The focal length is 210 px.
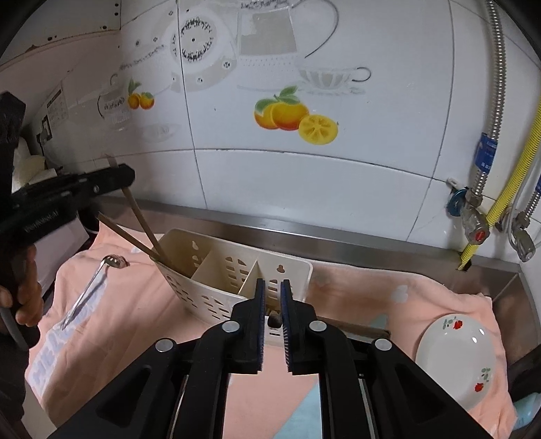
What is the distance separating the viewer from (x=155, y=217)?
377 millimetres

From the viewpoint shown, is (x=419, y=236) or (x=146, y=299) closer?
(x=419, y=236)

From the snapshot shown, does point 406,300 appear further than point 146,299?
No

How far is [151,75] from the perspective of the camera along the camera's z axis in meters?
0.225

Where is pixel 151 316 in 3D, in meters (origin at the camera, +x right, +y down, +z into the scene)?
(-0.212, 0.169, 0.308)

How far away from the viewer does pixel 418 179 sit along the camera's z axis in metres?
0.221

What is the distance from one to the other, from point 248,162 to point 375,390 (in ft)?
0.916

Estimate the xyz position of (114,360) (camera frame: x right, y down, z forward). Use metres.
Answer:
(-0.265, 0.233, 0.230)

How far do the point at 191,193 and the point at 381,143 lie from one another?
298 millimetres

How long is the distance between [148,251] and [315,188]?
0.736 ft

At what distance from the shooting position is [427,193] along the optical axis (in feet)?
0.741

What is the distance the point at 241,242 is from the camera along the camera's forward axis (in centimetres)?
34.2

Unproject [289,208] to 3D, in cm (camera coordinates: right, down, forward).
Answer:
(2.7, -1.6, 31.1)

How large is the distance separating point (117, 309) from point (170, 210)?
228mm

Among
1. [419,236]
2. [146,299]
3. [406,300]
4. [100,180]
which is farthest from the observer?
[146,299]

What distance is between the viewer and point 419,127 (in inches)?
7.25

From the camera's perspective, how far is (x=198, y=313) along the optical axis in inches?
11.45

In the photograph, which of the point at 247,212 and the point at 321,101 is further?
the point at 247,212

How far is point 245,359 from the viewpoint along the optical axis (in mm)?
62

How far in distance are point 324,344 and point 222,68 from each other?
0.919 ft

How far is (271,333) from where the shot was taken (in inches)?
9.62

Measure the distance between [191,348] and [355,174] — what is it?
0.821 feet

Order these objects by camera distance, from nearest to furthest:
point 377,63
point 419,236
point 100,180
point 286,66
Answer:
point 100,180
point 377,63
point 286,66
point 419,236
